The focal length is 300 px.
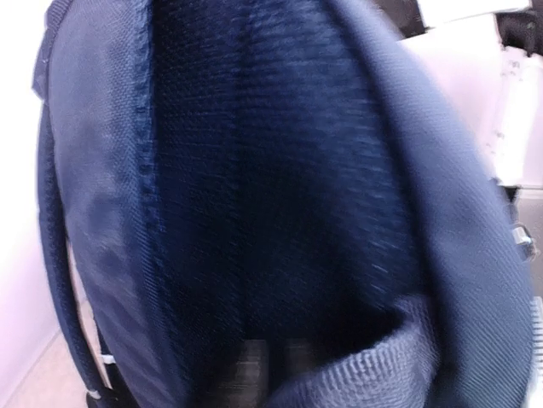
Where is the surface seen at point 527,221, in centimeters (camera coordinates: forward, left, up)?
(45.2, -51.5, -3.5)

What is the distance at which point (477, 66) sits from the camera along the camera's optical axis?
468 mm

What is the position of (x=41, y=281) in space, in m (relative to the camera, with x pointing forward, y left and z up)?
(0.473, 0.467, -0.156)

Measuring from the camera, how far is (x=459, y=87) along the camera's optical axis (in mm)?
508

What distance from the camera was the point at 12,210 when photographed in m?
0.417

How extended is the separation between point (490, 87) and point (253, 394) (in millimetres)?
689

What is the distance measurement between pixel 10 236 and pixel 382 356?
0.622m

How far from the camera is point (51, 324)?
19.06 inches

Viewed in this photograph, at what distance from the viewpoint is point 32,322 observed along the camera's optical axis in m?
0.441

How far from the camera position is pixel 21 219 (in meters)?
0.437

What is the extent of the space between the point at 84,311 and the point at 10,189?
28.1cm

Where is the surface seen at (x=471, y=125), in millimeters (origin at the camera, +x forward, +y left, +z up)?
(543, -438, 172)

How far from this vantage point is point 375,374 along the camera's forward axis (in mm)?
63

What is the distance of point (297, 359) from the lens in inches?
3.01

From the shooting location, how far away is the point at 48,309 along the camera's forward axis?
1.577 ft
